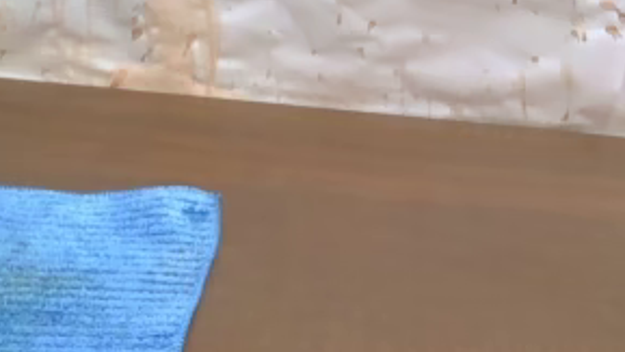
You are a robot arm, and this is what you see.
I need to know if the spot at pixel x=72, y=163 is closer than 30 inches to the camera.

yes

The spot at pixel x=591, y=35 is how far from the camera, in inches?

~23.3 inches

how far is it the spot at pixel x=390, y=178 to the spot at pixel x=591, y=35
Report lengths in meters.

~0.233 meters

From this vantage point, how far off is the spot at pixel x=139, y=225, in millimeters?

~433 millimeters

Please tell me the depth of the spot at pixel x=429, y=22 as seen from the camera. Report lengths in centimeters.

~59.3 centimeters

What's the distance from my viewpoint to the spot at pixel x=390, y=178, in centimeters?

~52.1 centimeters

